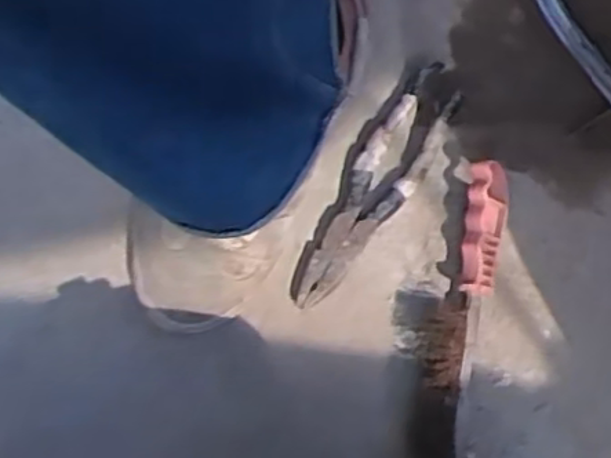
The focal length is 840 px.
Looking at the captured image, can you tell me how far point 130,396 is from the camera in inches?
23.74

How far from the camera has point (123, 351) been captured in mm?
610

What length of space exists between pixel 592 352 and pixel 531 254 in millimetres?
82

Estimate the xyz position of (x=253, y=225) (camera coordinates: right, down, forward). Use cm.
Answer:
(-2.9, -0.2, 47.6)

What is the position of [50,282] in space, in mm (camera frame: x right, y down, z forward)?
(-180, 37, 617)

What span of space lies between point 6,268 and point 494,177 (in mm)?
360

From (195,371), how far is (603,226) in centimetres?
31.9

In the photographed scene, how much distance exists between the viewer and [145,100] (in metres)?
0.351

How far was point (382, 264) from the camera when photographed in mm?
616

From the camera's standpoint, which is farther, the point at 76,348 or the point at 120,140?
the point at 76,348

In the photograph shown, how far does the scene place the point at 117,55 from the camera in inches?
12.92

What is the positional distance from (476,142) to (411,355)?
17.5 centimetres

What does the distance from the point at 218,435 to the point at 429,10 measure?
37.0 cm

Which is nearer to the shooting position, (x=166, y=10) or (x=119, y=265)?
(x=166, y=10)

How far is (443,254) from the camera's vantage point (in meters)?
0.620

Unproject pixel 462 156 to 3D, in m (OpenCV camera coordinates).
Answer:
(0.122, -0.056, 0.637)

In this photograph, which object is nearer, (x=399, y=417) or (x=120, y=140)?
(x=120, y=140)

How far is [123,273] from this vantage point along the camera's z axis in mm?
620

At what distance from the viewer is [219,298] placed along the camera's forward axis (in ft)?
1.905

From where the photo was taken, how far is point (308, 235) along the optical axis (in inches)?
24.49

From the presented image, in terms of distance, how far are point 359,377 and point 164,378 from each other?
13.7cm
